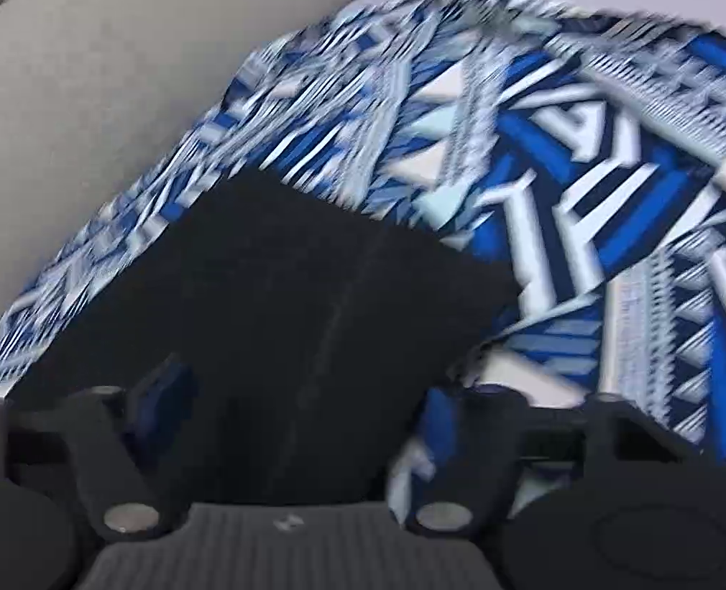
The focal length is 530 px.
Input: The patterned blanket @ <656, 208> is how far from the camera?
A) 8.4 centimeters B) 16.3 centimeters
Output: B
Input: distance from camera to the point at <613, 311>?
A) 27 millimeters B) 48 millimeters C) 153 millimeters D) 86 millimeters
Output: C
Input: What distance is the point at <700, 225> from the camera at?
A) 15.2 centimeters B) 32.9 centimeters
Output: A
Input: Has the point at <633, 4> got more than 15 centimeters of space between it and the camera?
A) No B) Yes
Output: B
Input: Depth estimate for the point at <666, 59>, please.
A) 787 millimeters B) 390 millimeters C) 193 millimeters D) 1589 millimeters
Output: C
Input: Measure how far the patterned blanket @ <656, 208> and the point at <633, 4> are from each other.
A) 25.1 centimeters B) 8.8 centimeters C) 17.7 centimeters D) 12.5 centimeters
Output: C
